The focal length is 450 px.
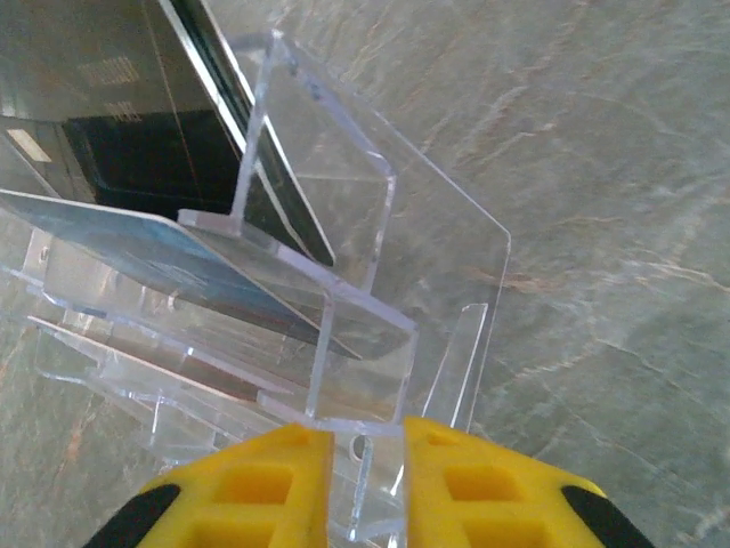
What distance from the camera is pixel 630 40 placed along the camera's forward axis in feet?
0.40

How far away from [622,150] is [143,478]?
0.746ft

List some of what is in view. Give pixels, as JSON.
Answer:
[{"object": "blue card", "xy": [148, 257]}, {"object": "thin clear wall", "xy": [367, 434]}]

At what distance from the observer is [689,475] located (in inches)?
3.92

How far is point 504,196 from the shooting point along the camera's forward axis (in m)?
0.13

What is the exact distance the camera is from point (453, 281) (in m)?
0.14

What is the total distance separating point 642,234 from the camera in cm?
11.3

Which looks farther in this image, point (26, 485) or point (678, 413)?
point (26, 485)

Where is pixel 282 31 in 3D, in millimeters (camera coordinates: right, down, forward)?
(-40, -109, 203)

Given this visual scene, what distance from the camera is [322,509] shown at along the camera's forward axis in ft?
0.21

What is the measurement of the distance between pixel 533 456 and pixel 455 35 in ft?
0.44

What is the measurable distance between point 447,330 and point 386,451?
43mm

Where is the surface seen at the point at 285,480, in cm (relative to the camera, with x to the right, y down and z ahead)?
(-1.3, 3.3, 7.0)

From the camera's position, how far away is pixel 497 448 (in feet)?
0.24

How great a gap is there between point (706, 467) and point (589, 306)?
0.139 feet

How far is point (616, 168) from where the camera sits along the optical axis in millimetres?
119

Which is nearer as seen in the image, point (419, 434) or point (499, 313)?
point (419, 434)

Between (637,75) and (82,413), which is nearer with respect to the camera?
(637,75)
